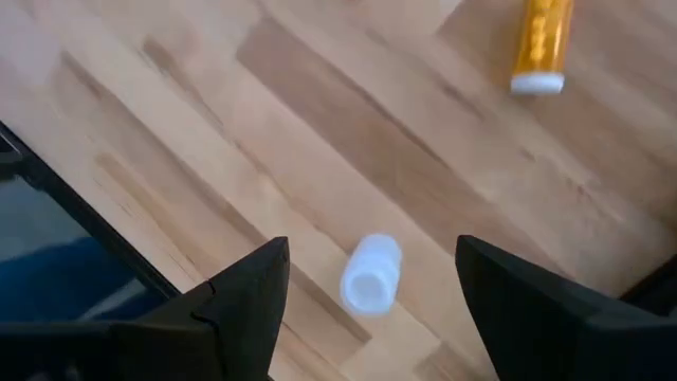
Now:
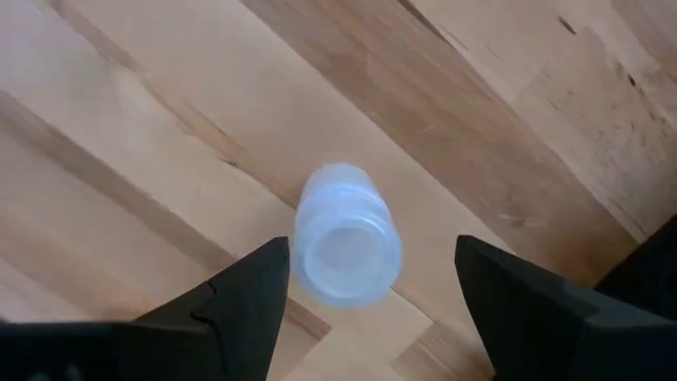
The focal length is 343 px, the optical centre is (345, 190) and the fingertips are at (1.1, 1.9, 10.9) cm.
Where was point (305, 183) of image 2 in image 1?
[358, 243]
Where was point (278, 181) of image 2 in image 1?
[343, 241]
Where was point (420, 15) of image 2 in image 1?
[429, 150]
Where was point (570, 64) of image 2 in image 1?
[532, 178]
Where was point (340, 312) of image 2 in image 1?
[377, 326]
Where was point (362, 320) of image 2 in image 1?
[392, 333]
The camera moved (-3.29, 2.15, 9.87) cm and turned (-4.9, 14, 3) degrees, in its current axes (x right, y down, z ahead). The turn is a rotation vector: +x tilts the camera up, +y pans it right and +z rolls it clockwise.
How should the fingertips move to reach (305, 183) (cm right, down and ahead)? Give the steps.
In image 1: (358, 243)
Lens distortion: small
With the camera's turn undone = (358, 243) rotated by (4.9, -14, -3) degrees = (275, 215)
Shift in y = 215 - 183 = 32 px
Pixels from centre = 215 - 190 = 25 px
Depth = (focal length * move down - pixels from centre * move ahead) / shift = (343 * 2.15 - 25 * 9.87) / 32 = (737.45 - 246.75) / 32 = 490.7 / 32 = 15.3 cm
Right of the camera = (x - centre x) * depth / focal length = (305 - 345) * 15.3 / 343 = -1.8 cm
Down from the camera = (y - centre y) * depth / focal length = (183 - 190) * 15.3 / 343 = -0.3 cm
Offset = (right, down, depth) - fingertips = (-1.8, -0.3, 15.3) - (1.1, 1.9, 10.9) = (-2.9, -2.2, 4.4) cm
Would the fingertips close on that exact spot? no
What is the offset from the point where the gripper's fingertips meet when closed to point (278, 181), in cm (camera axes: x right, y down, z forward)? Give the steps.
In image 1: (343, 241)
Lens distortion: small
With the camera's turn undone = (343, 241) rotated by (4.9, -14, -3) degrees = (260, 215)
Shift in y = 215 - 181 = 34 px
Pixels from centre = 215 - 190 = 25 px
Depth = (focal length * move down - pixels from centre * move ahead) / shift = (343 * 2.15 - 25 * 9.87) / 34 = (737.45 - 246.75) / 34 = 490.7 / 34 = 14.4 cm
Right of the camera = (x - centre x) * depth / focal length = (278 - 345) * 14.4 / 343 = -2.8 cm
Down from the camera = (y - centre y) * depth / focal length = (181 - 190) * 14.4 / 343 = -0.4 cm
Offset = (right, down, depth) - fingertips = (-2.8, -0.4, 14.4) - (1.1, 1.9, 10.9) = (-3.9, -2.3, 3.5) cm
Would the fingertips close on that exact spot? no
